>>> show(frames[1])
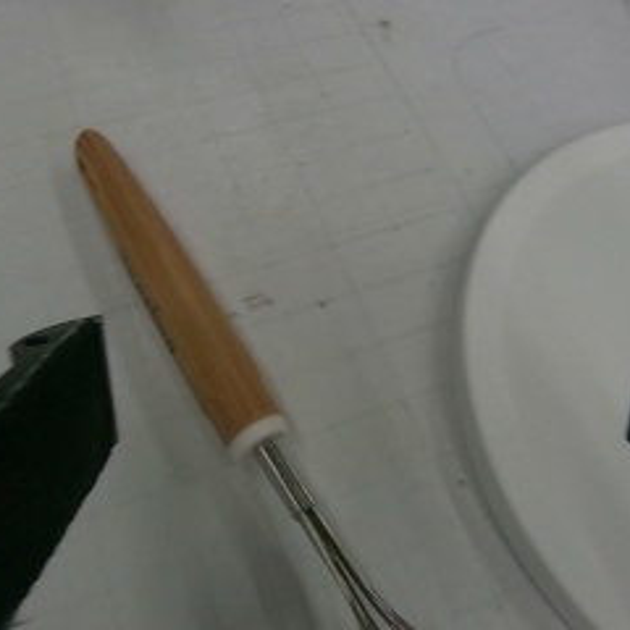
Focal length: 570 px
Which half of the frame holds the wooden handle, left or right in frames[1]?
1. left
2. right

1.

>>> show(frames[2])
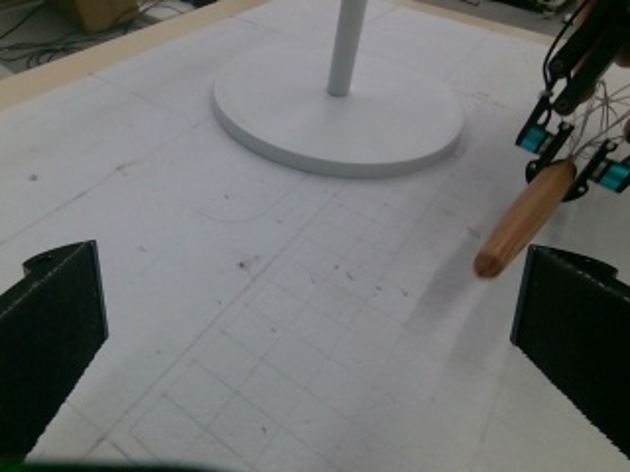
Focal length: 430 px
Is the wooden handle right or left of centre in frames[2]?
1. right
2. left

1.

